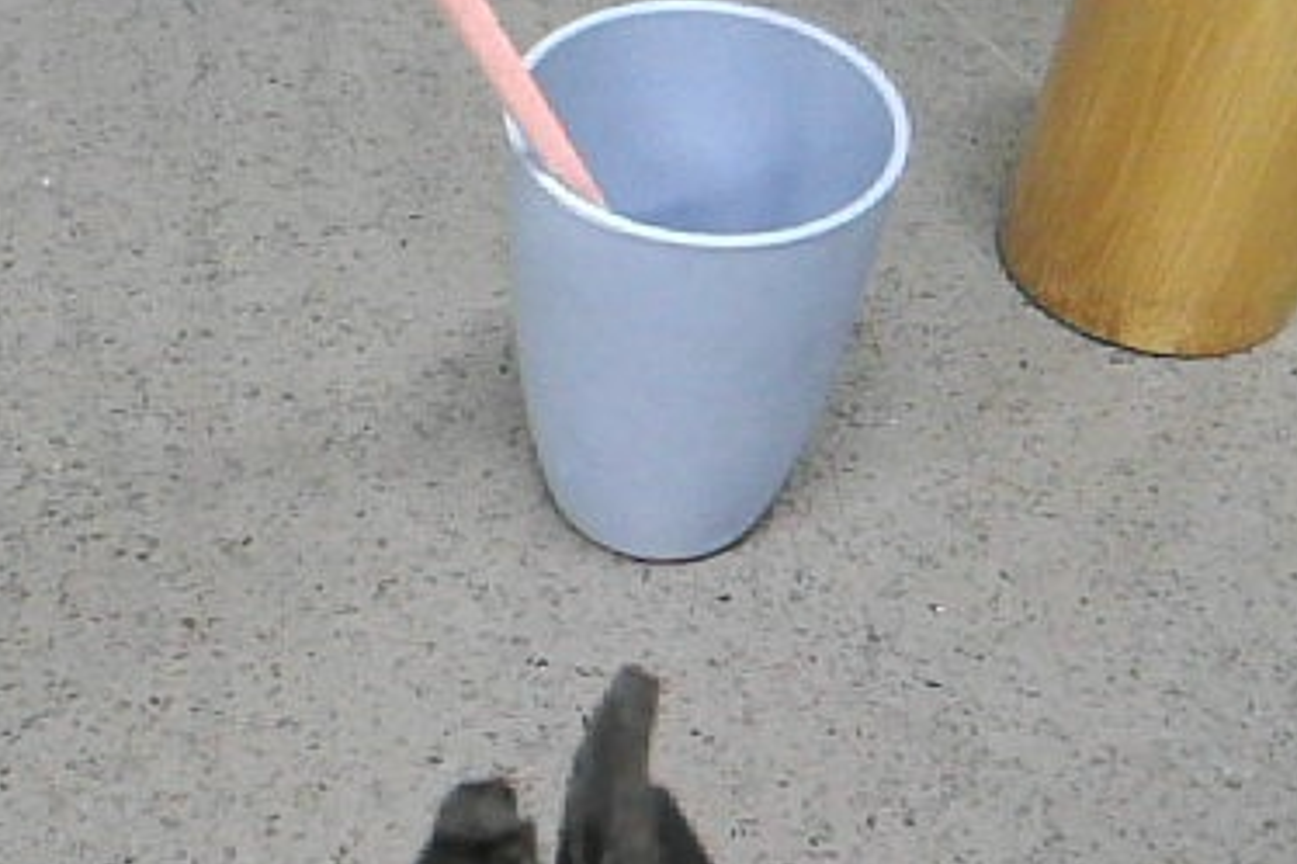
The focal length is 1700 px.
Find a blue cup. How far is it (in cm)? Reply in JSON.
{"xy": [698, 286], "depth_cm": 30.9}
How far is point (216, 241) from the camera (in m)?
0.459
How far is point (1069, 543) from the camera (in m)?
0.402
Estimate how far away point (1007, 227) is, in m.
0.465
